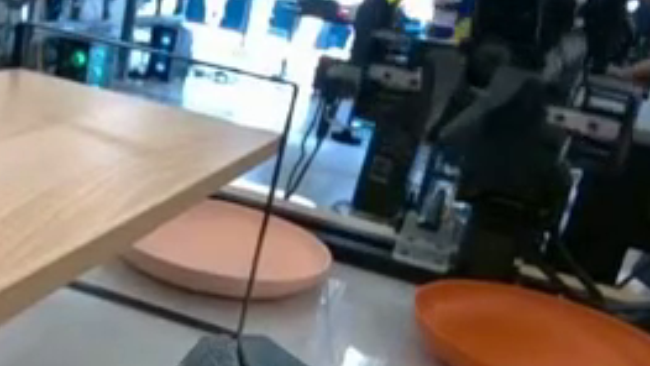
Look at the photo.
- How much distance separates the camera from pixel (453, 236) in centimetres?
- 84.8 centimetres
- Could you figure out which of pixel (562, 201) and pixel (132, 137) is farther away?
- Pixel (562, 201)
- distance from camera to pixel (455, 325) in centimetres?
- 65.4 centimetres
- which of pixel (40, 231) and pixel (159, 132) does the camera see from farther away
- Pixel (159, 132)
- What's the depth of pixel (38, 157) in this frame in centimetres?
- 35.8 centimetres
